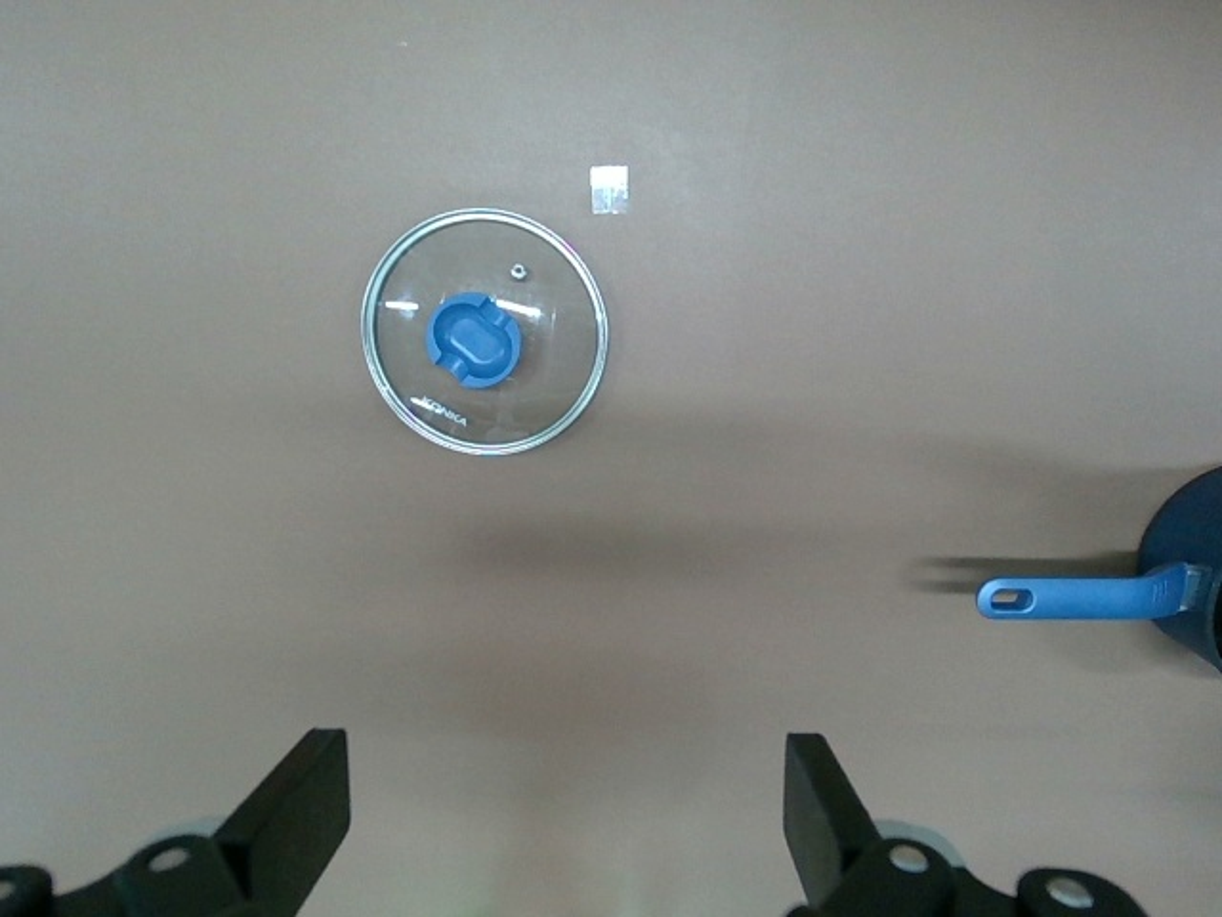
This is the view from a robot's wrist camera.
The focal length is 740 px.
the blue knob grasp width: 6.2 cm.
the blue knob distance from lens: 47.7 cm.
